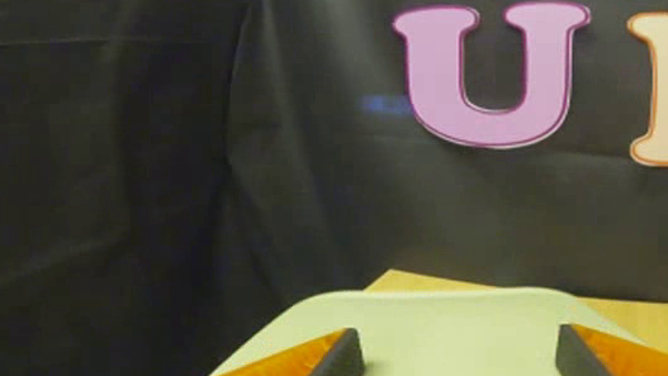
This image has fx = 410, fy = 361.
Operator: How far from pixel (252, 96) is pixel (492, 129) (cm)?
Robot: 49.3 centimetres
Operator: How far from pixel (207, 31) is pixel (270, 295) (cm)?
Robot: 69.5 centimetres
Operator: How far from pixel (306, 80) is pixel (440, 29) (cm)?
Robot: 29.6 centimetres
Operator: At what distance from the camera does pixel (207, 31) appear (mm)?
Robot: 703 millimetres
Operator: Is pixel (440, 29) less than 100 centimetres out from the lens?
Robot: yes
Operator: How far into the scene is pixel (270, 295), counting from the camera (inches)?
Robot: 38.2 inches
